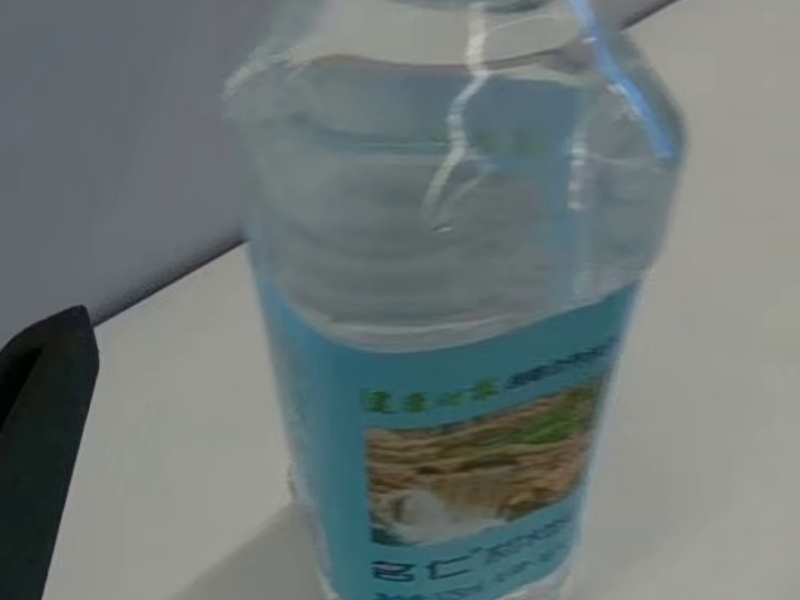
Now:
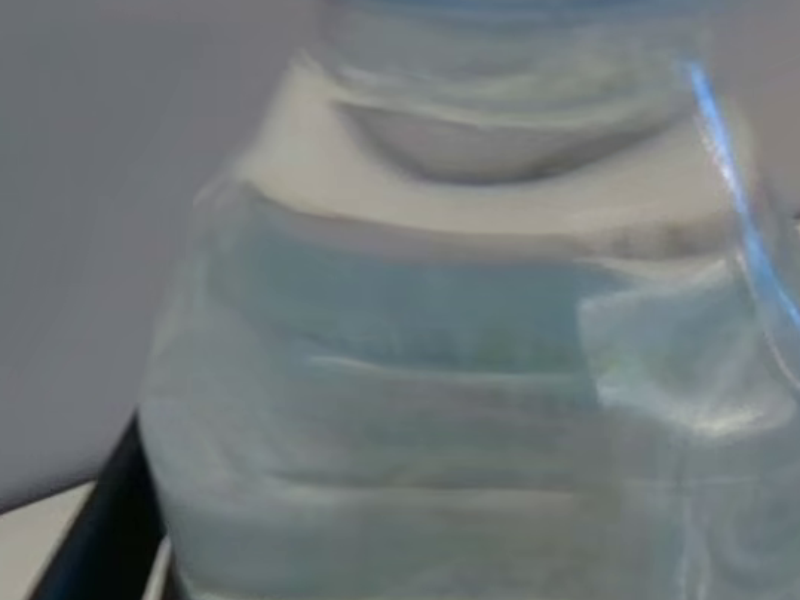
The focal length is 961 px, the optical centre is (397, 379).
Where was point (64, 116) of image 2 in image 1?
[18, 11]
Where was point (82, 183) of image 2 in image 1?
[40, 66]
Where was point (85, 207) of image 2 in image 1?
[46, 86]
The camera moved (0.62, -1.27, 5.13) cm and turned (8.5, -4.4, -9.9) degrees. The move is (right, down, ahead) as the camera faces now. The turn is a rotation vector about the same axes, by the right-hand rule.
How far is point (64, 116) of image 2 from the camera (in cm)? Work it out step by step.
In image 1: (18, 11)
Lens distortion: small
Corrected for the turn = (18, 11) rotated by (-8.5, 4.4, 9.9) degrees = (168, 124)
Shift in x = 168 - 64 = 104 px
Pixels from centre = 168 - 397 = -229 px
Depth = (focal length * move right - pixels from centre * move ahead) / shift = (961 * 0.62 - (-229) * 5.13) / 104 = (595.82 - (-1174.77)) / 104 = 1770.59 / 104 = 17.0 cm
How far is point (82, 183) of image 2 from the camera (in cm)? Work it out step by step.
In image 1: (40, 66)
Lens distortion: small
Corrected for the turn = (40, 66) rotated by (-8.5, 4.4, 9.9) degrees = (177, 176)
Shift in x = 177 - 82 = 95 px
Pixels from centre = 177 - 397 = -220 px
Depth = (focal length * move right - pixels from centre * move ahead) / shift = (961 * 0.62 - (-220) * 5.13) / 95 = (595.82 - (-1128.6)) / 95 = 1724.42 / 95 = 18.2 cm
